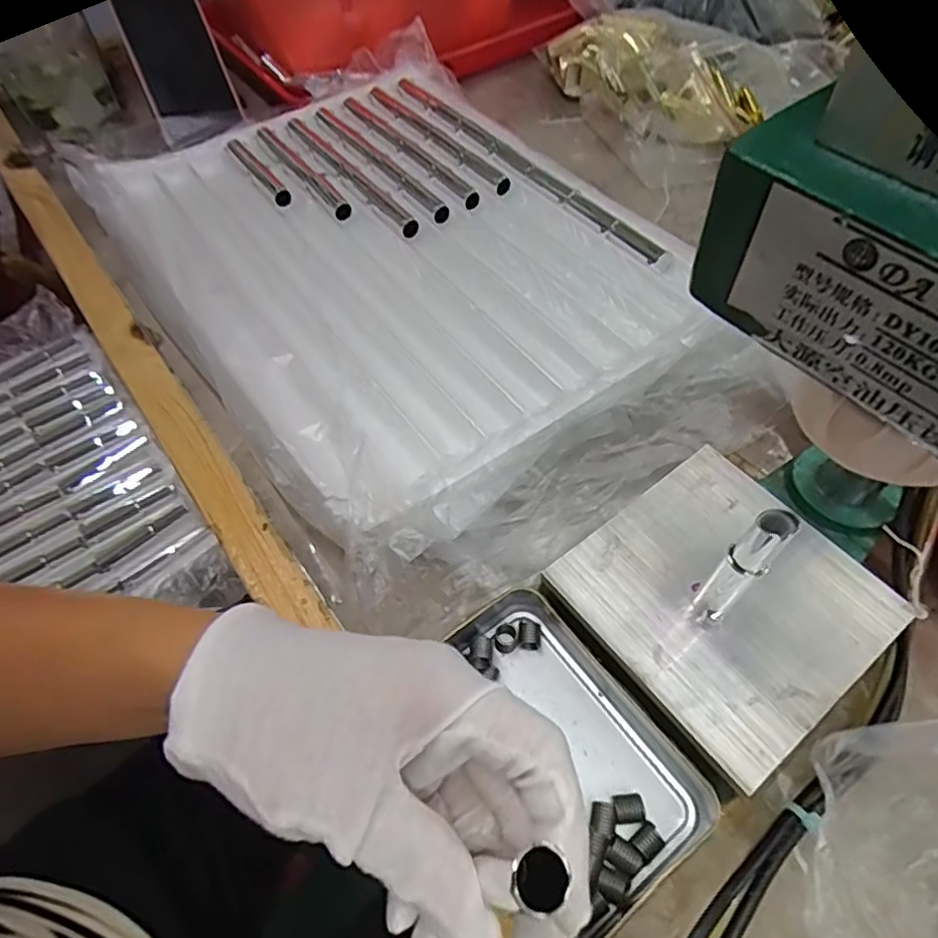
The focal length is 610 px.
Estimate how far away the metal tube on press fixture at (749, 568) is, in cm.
25.2
